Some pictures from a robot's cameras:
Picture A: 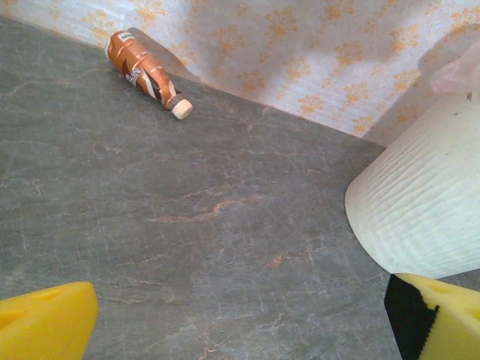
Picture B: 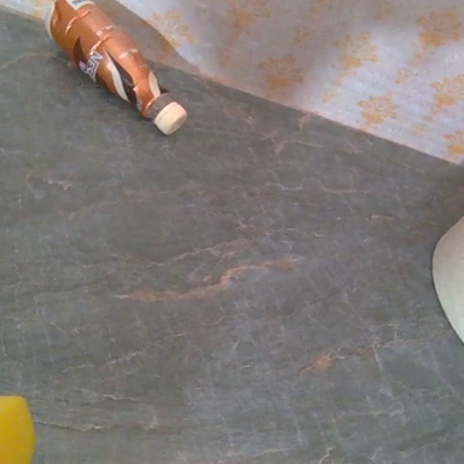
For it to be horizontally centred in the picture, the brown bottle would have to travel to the right.
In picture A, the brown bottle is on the left.
